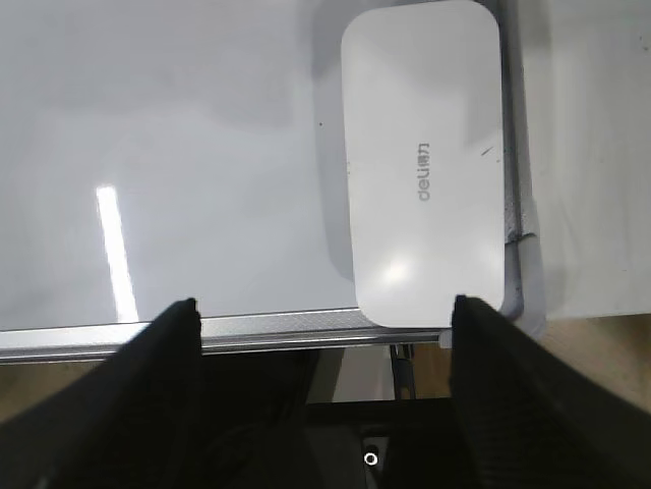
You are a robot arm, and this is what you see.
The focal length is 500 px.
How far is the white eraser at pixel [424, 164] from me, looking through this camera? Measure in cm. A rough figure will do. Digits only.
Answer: 21
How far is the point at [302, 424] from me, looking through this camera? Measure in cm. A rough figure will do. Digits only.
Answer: 28
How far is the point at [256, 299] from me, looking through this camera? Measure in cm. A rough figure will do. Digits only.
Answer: 26
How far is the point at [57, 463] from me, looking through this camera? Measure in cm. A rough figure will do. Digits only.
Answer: 6
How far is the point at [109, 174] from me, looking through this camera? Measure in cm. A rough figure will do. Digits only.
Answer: 27
